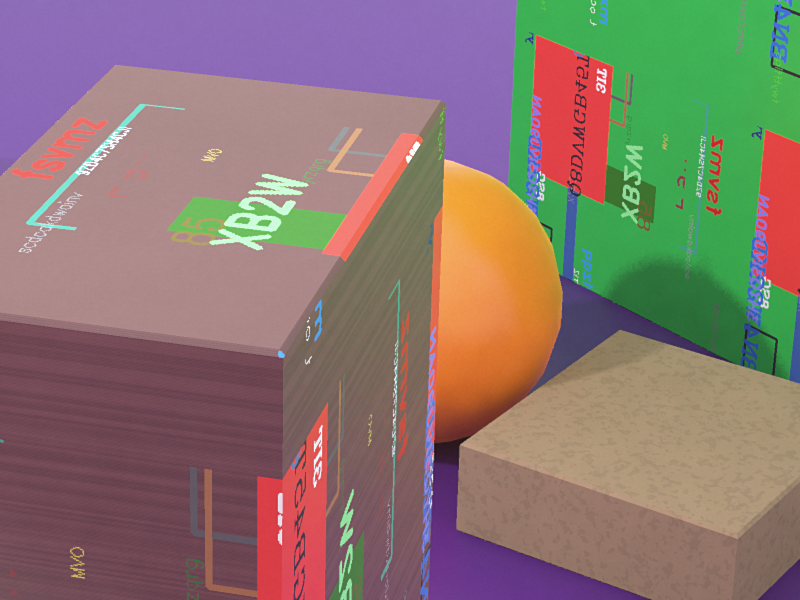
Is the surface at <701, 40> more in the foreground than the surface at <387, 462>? no
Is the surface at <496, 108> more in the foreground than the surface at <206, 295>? no
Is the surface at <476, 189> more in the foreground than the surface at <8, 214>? no
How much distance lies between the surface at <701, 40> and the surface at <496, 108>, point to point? Best guess: 20.8 centimetres.
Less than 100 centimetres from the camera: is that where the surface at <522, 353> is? yes
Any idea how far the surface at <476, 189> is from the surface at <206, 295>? Roughly 28.3 centimetres in a straight line.
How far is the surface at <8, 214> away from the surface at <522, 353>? That's roughly 26.6 centimetres.
